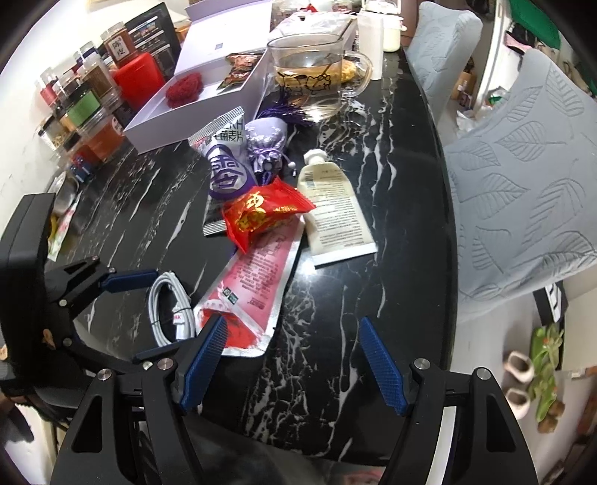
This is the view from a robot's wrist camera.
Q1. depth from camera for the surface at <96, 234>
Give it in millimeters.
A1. Approx. 252 millimeters.

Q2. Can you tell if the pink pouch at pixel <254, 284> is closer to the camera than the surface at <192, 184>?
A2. Yes.

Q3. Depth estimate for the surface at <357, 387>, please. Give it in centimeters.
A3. Approx. 13.9 centimeters.

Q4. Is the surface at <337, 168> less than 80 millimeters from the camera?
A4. No.

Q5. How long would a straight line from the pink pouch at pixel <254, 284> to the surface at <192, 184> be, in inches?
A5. Approx. 6.3 inches.

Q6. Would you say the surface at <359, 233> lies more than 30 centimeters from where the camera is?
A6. No.

